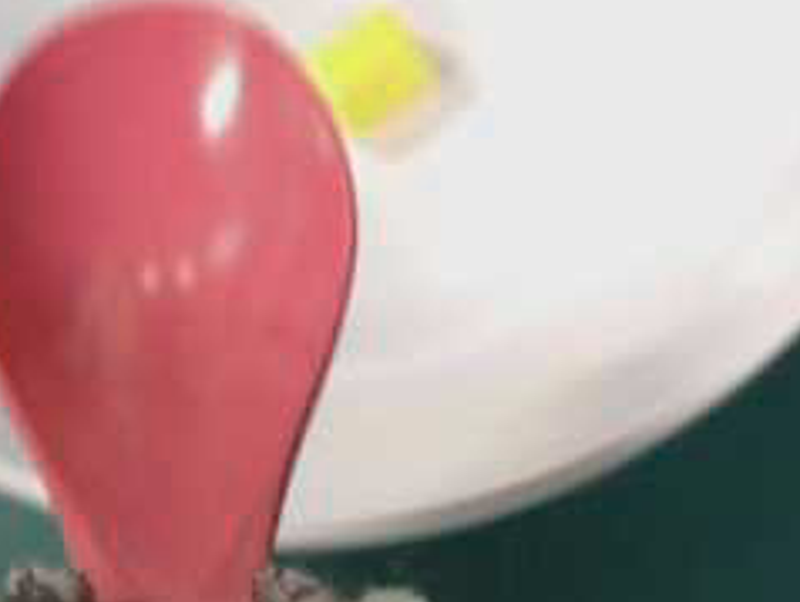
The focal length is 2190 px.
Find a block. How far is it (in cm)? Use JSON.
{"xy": [381, 68], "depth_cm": 30.8}
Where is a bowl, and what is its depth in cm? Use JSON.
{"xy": [667, 112], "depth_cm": 29.8}
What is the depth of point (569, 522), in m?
0.306
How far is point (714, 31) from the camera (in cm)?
29.7
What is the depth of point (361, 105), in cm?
30.9
